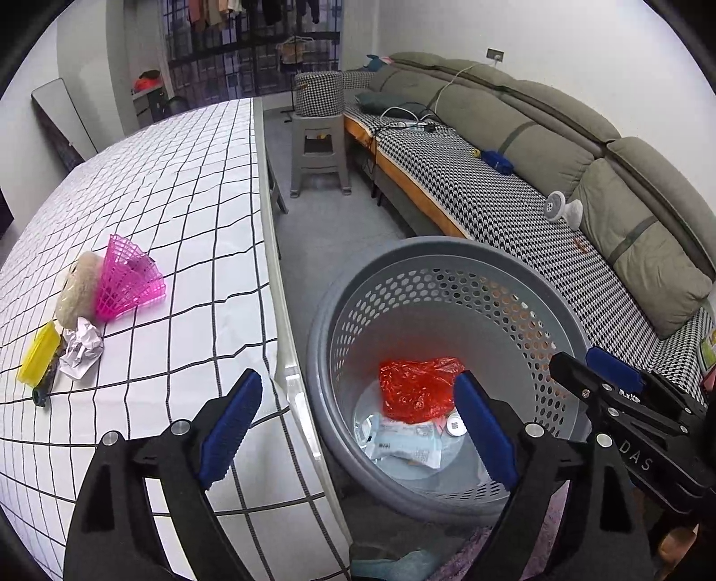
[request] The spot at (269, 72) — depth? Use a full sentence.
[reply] Looking through the camera, the spot at (269, 72) is about 97 inches away.
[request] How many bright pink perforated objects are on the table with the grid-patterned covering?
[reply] One pink object.
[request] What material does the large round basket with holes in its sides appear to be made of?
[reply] The basket appears to be made of plastic.
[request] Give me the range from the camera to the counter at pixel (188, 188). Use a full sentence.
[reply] The counter at pixel (188, 188) sits 11 inches from the camera.
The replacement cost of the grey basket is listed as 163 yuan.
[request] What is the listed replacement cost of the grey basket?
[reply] 163 yuan.
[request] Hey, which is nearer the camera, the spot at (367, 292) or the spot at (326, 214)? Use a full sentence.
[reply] Between the spot at (326, 214) and the spot at (367, 292), the nearer to the camera turns out to be the spot at (367, 292).
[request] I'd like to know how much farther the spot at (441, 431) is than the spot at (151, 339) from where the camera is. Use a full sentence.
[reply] Along the optical axis, the spot at (441, 431) lies beyond the spot at (151, 339) by 8 inches.
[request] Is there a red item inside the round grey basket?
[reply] Yes, there is a red item inside the basket.
